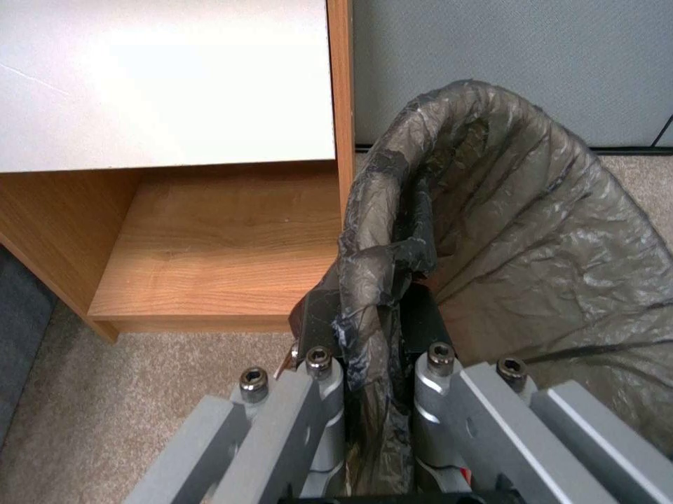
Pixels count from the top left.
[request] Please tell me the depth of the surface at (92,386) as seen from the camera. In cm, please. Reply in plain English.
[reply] Looking through the camera, the surface at (92,386) is about 46.1 cm away.
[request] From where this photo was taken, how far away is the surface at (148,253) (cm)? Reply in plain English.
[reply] Measured from the camera, the surface at (148,253) is 47.4 cm away.
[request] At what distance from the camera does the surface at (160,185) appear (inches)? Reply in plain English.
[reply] The surface at (160,185) has a depth from the camera of 20.8 in.
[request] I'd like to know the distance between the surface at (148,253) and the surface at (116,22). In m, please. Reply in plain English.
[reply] Between the surface at (148,253) and the surface at (116,22), the distance is 0.311 m.
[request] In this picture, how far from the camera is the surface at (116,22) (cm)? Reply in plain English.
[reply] The camera is separated from the surface at (116,22) by 20.9 cm.
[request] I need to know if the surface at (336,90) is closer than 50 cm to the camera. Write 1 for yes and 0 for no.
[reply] 1
